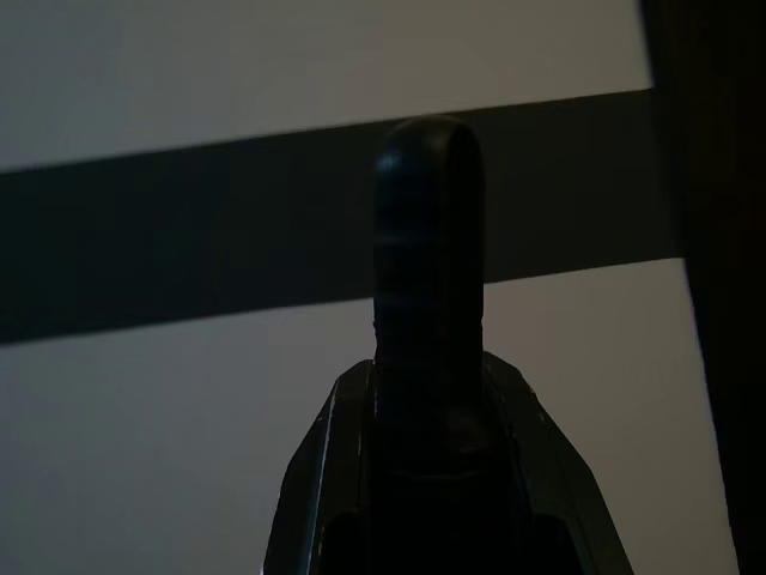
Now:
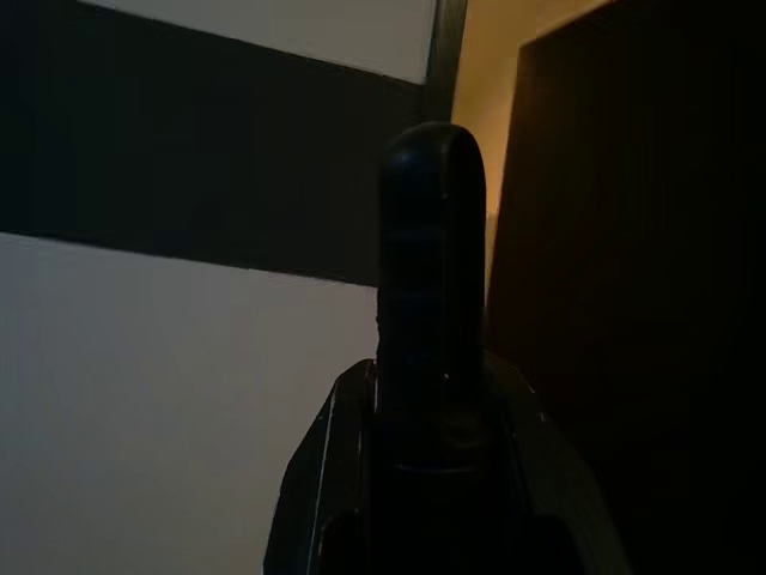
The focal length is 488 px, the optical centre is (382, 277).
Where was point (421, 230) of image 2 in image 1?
on the gripper
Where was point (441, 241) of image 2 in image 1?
on the gripper
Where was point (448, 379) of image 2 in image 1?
on the gripper
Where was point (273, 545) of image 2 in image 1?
on the gripper
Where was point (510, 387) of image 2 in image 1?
on the gripper
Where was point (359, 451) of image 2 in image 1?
on the gripper
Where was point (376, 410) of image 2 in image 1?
on the gripper
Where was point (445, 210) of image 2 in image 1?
on the gripper
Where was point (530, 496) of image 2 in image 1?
on the gripper
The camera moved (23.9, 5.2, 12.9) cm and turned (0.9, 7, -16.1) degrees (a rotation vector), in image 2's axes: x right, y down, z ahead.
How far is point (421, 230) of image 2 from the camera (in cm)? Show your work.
Same point in image 1: it moves with the camera, so can't triangulate
Estimated depth ≈ 7.0 cm
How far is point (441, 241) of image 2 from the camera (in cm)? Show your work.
Same point in image 1: it moves with the camera, so can't triangulate
Estimated depth ≈ 6.9 cm
